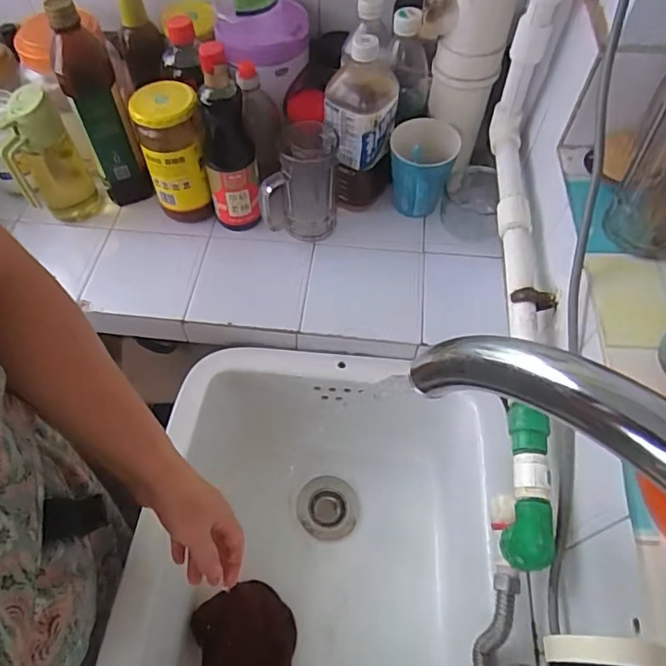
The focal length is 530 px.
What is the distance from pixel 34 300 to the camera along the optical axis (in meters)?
0.346

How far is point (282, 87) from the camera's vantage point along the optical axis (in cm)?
74.0

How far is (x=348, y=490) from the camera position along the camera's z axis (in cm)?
77.5

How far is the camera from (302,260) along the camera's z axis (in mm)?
757

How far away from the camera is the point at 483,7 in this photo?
60.4 centimetres

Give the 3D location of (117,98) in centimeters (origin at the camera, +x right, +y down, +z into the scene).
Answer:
(-27.9, -29.9, 66.5)

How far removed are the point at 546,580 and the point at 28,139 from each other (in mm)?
741

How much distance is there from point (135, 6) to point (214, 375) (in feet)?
1.665

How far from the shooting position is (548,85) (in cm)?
62.2

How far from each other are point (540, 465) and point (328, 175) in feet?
1.607

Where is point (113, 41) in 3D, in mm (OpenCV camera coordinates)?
(-328, -432, 771)

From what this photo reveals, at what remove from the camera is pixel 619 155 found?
1.839 feet

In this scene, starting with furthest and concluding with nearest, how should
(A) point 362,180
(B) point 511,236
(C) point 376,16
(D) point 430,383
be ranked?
(A) point 362,180, (C) point 376,16, (B) point 511,236, (D) point 430,383

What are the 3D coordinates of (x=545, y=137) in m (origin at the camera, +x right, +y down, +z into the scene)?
(0.247, -0.230, 0.660)

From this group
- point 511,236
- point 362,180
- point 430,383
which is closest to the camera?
point 430,383

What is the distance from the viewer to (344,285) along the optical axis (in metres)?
0.783

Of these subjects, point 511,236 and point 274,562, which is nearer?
point 511,236

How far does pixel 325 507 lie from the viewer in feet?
2.524

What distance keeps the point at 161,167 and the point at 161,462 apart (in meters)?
0.422

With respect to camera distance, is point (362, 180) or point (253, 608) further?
point (362, 180)

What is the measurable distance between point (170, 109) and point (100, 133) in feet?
0.440

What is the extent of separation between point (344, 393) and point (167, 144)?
1.270 feet

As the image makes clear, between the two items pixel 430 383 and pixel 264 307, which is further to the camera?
pixel 264 307
